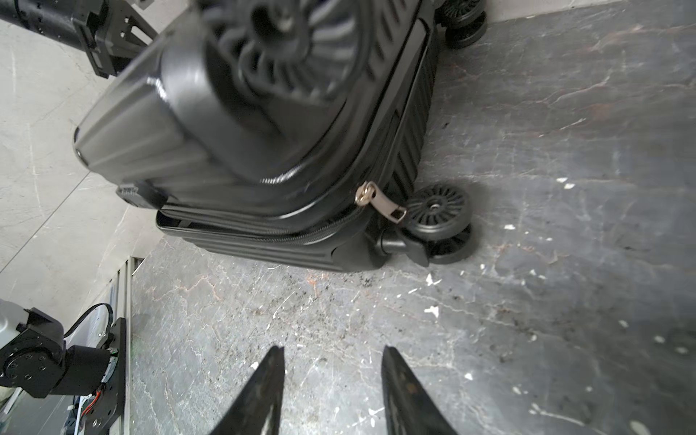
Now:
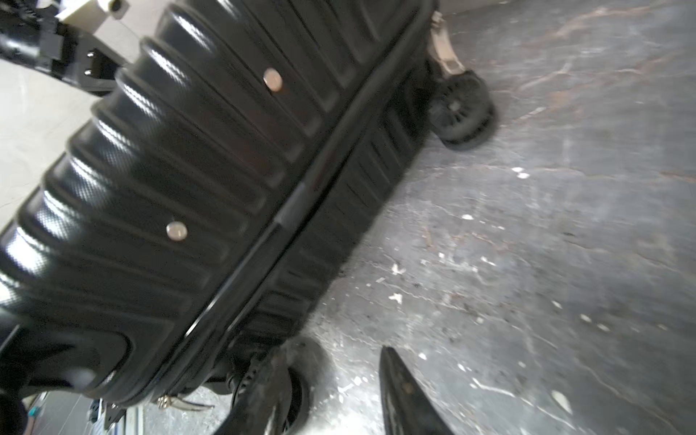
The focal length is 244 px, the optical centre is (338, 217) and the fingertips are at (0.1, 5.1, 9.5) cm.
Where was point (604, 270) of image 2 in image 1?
[675, 287]
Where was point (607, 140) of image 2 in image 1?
[660, 153]
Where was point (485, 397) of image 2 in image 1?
[549, 425]
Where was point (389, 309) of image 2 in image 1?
[425, 322]
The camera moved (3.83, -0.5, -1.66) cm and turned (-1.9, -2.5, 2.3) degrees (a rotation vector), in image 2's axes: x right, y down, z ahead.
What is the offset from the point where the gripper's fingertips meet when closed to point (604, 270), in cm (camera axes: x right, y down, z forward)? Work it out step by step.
Match in image 1: (675, 287)
Lens distortion: small
Without the rotation = (675, 287) rotated by (1.9, 2.5, -2.3) degrees = (707, 268)
Disparity in x = 707 - 604 = 103 px
Pixels from centre = 707 - 338 = 369 px
Depth = (focal length · move right - pixels from centre · move ahead) / disparity = (244 · 3.83 - 369 · (-1.66)) / 103 = (934.52 - (-612.54)) / 103 = 1547.06 / 103 = 15.0 cm
Right of the camera ≈ 16.4 cm
Down from the camera ≈ 3.0 cm
From the fingertips = (right, down, depth) - fingertips = (16.4, 3.0, 15.0) - (0.1, 5.1, 9.5) = (16.3, -2.1, 5.5) cm
Would closing now pinch that exact spot? no
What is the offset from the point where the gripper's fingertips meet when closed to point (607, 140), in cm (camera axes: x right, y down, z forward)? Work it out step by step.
Match in image 1: (660, 153)
Lens distortion: small
Without the rotation = (660, 153) rotated by (1.9, 2.5, -2.3) degrees = (691, 126)
Disparity in x = 691 - 607 = 84 px
Pixels from centre = 691 - 338 = 353 px
Depth = (focal length · move right - pixels from centre · move ahead) / disparity = (244 · 3.83 - 353 · (-1.66)) / 84 = (934.52 - (-585.98)) / 84 = 1520.5 / 84 = 18.1 cm
Right of the camera ≈ 20.1 cm
Down from the camera ≈ -5.3 cm
From the fingertips = (right, down, depth) - fingertips = (20.1, -5.3, 18.1) - (0.1, 5.1, 9.5) = (20.0, -10.4, 8.6) cm
Would closing now pinch that exact spot? no
